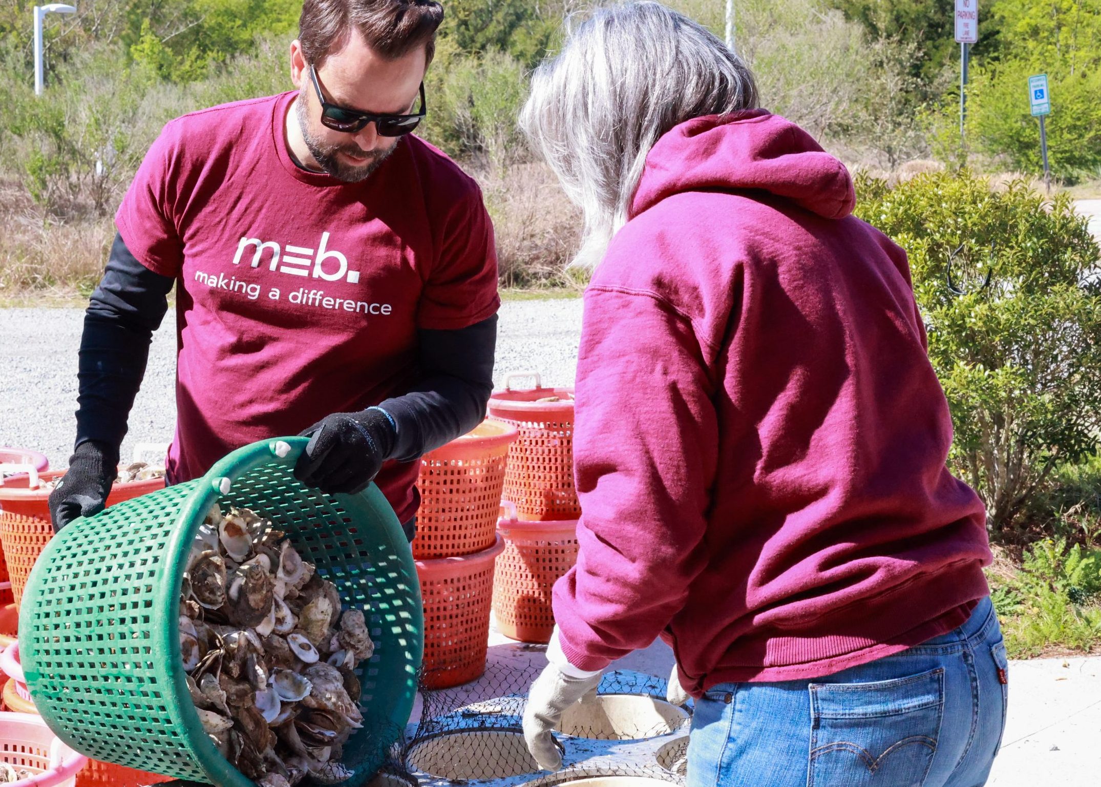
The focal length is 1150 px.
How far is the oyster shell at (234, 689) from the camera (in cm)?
212.5
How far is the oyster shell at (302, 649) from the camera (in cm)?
231.6
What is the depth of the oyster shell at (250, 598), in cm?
223.2
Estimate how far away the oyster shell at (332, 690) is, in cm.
227.1
